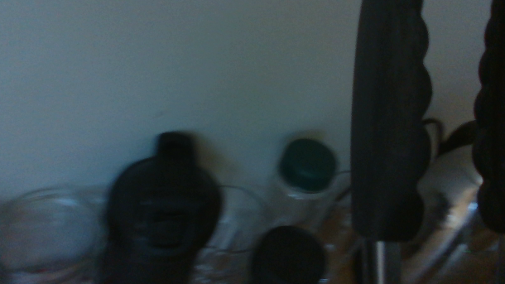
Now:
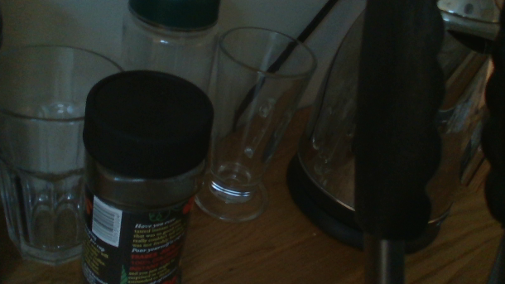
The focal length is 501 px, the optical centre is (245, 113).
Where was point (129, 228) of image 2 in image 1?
out of view
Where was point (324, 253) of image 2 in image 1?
out of view
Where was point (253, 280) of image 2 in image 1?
out of view
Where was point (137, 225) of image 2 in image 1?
out of view
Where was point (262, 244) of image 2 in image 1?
out of view
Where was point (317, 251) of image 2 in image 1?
out of view
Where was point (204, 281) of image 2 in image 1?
out of view
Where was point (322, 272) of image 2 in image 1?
out of view
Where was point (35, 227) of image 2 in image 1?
out of view
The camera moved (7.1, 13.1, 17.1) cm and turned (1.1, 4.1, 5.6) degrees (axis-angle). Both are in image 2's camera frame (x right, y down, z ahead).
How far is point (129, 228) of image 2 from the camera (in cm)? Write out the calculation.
Match in image 1: out of view, so can't triangulate
Estimated depth ≈ 27.9 cm
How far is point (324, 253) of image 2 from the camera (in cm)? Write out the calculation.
Match in image 1: out of view, so can't triangulate
Estimated depth ≈ 42.7 cm
